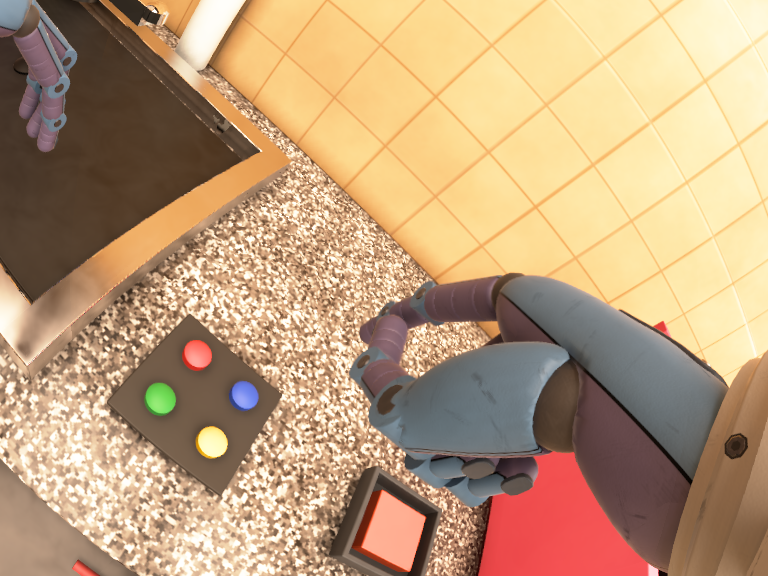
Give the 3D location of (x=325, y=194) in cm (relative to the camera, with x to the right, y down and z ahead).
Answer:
(-9.9, -15.9, 66.0)

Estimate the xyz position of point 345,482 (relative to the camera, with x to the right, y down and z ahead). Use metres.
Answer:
(-0.043, 0.217, 0.407)

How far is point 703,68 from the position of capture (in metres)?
0.394

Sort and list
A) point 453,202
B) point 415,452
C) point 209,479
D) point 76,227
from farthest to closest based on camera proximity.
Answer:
point 453,202 > point 76,227 > point 209,479 > point 415,452

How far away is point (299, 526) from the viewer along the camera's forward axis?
344 millimetres

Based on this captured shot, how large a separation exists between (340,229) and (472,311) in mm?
511

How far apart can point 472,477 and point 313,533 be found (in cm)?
31.4

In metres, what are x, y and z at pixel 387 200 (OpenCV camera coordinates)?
(0.006, -0.154, 0.690)

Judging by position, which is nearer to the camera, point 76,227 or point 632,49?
point 76,227

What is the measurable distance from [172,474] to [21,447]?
139 mm

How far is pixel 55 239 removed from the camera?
30.2 cm

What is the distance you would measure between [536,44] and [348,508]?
64.9 cm

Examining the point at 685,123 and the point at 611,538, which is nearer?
the point at 611,538

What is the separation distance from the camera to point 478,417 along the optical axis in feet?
0.290

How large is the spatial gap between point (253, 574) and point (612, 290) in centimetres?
69.7

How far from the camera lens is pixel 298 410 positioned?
0.419 meters

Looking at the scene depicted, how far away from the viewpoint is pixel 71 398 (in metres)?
0.261

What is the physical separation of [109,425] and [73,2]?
739mm

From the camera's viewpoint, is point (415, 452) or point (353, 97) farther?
point (353, 97)

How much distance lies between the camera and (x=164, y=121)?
47.7 cm

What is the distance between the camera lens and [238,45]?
0.592 m

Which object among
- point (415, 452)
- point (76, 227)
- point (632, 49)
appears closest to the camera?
point (415, 452)

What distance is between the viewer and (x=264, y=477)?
350 mm
